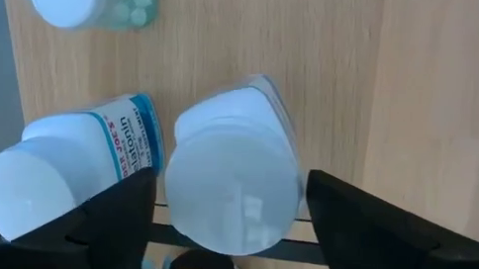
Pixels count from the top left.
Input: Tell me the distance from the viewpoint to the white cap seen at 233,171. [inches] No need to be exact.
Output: 3 inches
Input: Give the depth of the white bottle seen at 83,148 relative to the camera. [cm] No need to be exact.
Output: 12 centimetres
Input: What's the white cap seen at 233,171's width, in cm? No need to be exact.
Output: 4 centimetres
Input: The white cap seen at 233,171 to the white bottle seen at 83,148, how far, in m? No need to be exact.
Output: 0.06 metres
